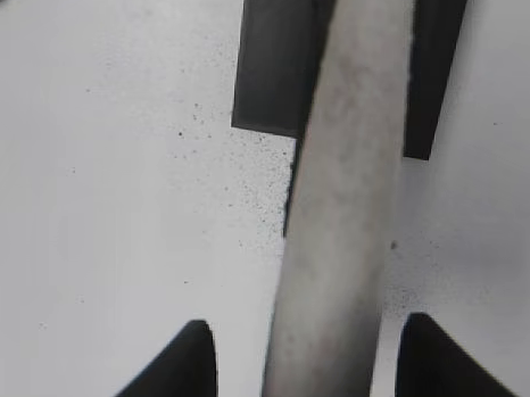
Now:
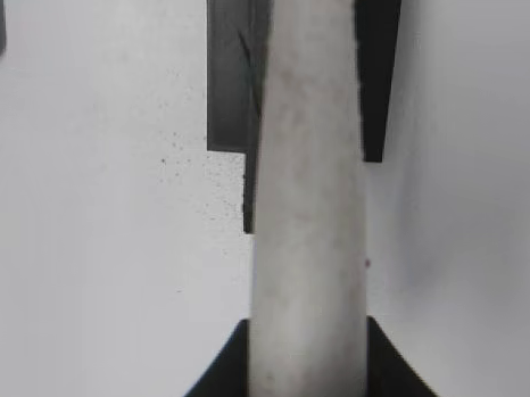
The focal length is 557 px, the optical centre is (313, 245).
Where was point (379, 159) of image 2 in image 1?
[425, 154]
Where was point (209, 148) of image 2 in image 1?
[234, 124]
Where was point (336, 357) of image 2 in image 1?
moved
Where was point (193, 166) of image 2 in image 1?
[214, 143]
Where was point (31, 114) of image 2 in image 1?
[37, 68]
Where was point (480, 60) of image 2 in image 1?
out of view
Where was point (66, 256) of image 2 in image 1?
[65, 231]
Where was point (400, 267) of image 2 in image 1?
[435, 278]
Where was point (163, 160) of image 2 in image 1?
[180, 134]
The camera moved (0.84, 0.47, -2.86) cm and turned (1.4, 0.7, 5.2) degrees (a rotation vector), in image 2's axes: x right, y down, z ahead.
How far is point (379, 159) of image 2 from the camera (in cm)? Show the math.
Same point in image 1: (425, 154)
Lens distortion: small
Without the rotation = (425, 154) rotated by (-1.4, -0.7, -5.2) degrees = (409, 159)
Disparity in x = 409 − 379 = 30 px
Pixels from centre = 409 − 313 = 96 px
Depth = (focal length × move right − pixels from centre × move ahead) ÷ disparity = (557 × 0.84 − 96 × (-2.86)) ÷ 30 = (467.88 − (-274.56)) ÷ 30 = 742.44 ÷ 30 = 24.7 cm
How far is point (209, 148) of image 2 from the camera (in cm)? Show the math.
Same point in image 1: (234, 124)
Lens distortion: small
Without the rotation = (234, 124) rotated by (-1.4, -0.7, -5.2) degrees = (217, 146)
Disparity in x = 217 − 209 = 8 px, too small to triangulate
Estimated depth ≈ 24.6 cm
